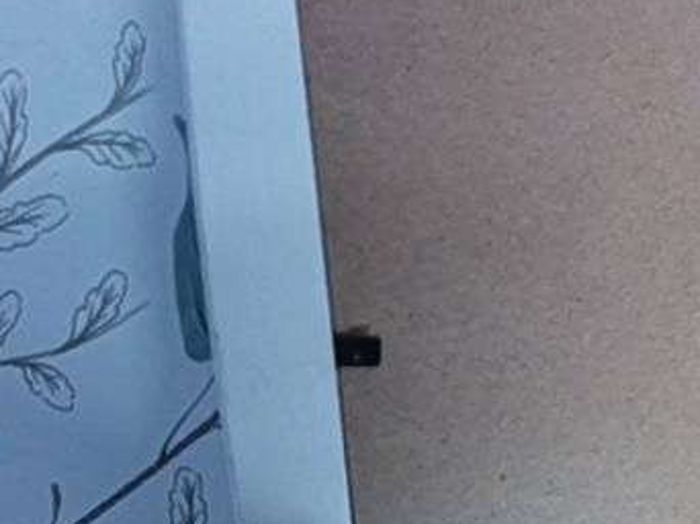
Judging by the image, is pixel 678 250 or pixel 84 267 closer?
pixel 84 267

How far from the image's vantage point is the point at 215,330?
9.3 cm

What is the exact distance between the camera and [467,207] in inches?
4.20

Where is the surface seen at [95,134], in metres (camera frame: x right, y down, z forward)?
(-0.037, -0.019, 0.095)

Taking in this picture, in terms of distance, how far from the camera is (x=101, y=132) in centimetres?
9.5

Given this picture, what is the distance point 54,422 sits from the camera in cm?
9.4

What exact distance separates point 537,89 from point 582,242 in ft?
0.086

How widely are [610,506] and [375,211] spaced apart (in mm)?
68

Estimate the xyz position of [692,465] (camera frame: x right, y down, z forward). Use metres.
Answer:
(0.065, 0.038, 0.118)

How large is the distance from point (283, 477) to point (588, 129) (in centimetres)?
7.3

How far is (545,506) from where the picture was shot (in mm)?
111

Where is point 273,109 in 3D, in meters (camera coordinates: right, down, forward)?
(-0.011, -0.021, 0.095)

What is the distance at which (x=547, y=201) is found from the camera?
110 mm

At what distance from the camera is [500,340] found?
0.356 ft

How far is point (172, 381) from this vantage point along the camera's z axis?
3.88 inches

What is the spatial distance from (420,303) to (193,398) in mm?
37

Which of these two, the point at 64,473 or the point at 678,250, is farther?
the point at 678,250

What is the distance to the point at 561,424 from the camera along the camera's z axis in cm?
11.2

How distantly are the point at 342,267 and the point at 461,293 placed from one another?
1.9 centimetres

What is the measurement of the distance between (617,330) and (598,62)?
46 millimetres
